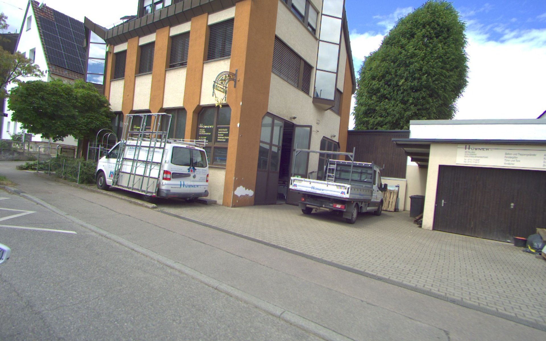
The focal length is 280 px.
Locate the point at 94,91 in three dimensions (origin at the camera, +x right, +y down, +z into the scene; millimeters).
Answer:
(-9110, -4255, 14247)

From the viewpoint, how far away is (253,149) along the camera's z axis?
34.9 feet

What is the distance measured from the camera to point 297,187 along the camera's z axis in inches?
388

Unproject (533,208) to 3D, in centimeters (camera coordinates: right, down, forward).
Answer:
(867, 97, 940)

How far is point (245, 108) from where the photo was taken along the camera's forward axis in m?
10.1

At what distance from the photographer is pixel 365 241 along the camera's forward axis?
23.7 feet

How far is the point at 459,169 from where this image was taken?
10529 mm

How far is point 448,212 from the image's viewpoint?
421 inches

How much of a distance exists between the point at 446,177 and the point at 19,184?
49.9 ft

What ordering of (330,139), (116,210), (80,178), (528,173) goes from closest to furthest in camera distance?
1. (116,210)
2. (528,173)
3. (80,178)
4. (330,139)

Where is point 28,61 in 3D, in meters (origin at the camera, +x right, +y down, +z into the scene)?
(-8.39, -3.83, 9.59)

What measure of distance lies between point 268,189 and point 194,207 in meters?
3.80

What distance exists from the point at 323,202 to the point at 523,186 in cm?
682

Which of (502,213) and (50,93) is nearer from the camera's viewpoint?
(502,213)

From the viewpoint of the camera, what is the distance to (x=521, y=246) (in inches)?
355

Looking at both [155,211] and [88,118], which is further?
[88,118]

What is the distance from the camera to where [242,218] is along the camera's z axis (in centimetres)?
811

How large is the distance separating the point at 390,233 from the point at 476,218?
12.6 feet

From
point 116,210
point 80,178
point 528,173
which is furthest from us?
point 80,178

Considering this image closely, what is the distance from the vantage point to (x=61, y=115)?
12.0 meters

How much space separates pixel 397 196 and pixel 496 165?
571cm

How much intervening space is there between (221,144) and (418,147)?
793 centimetres

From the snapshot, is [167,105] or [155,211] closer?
[155,211]
